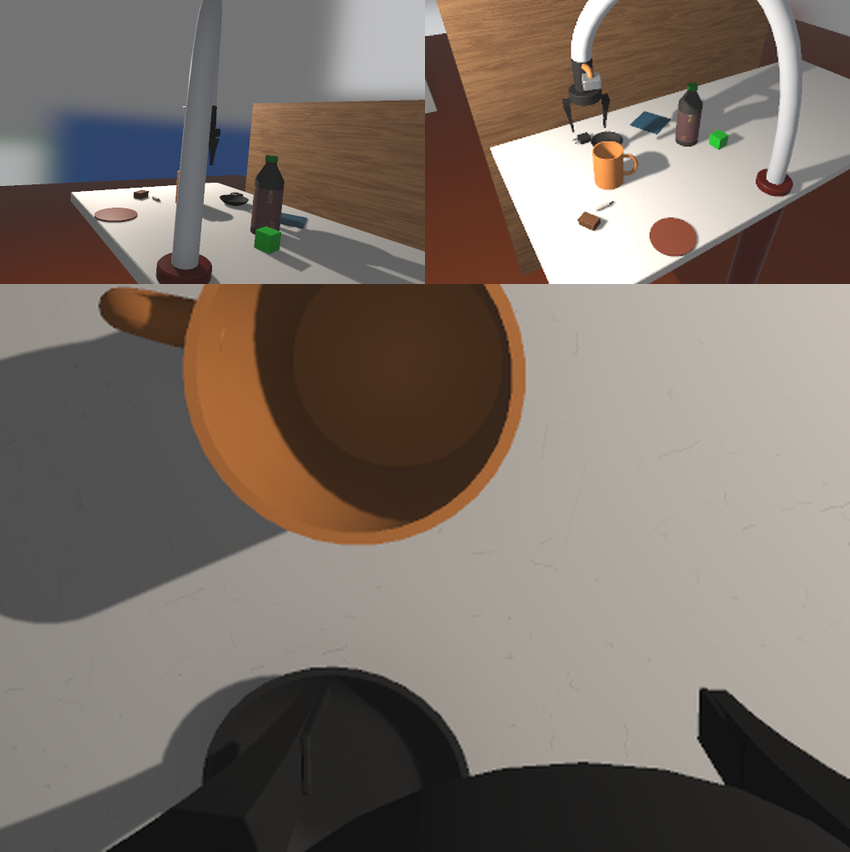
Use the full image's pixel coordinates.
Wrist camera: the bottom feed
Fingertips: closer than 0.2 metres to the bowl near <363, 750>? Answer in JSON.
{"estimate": true}

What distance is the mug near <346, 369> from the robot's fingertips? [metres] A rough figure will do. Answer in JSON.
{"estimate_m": 0.15}

